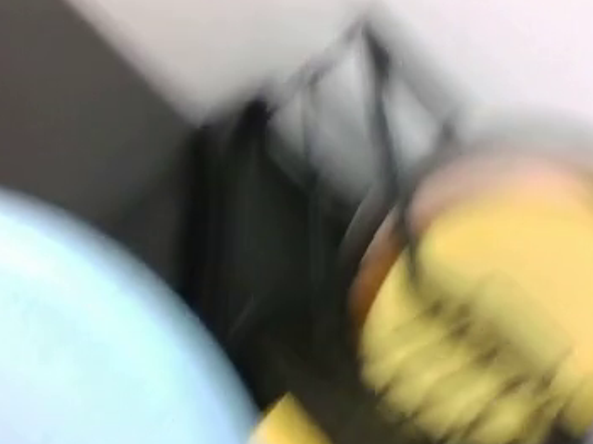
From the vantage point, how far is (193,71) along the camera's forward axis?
675 mm

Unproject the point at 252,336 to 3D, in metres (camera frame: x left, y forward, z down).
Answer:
(0.022, 0.510, 0.058)

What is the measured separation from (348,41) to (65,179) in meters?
0.228

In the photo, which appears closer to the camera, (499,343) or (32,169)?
(32,169)

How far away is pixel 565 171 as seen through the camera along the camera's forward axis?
1.889ft

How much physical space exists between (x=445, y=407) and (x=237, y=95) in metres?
0.246

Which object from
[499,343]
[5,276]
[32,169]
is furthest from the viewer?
[499,343]

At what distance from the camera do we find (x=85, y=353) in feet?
1.286

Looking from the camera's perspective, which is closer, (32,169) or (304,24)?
(32,169)

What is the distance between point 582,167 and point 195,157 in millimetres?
234

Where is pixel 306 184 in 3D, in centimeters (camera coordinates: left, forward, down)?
(-0.7, 68.8, -2.5)

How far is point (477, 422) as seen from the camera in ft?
2.046

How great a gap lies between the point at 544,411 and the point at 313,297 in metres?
0.170

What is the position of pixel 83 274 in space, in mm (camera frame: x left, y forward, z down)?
(81, 395, 20)

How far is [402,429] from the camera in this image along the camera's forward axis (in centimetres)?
58.3

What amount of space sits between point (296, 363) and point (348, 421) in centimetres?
4.3

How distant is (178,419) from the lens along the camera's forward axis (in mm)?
403

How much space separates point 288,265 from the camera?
1.964 ft

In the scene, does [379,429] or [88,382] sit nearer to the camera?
[88,382]

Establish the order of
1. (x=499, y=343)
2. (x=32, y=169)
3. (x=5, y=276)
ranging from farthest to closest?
(x=499, y=343), (x=32, y=169), (x=5, y=276)

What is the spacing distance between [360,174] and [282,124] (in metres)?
0.067

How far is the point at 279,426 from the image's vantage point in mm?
456

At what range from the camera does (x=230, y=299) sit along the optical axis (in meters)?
0.524
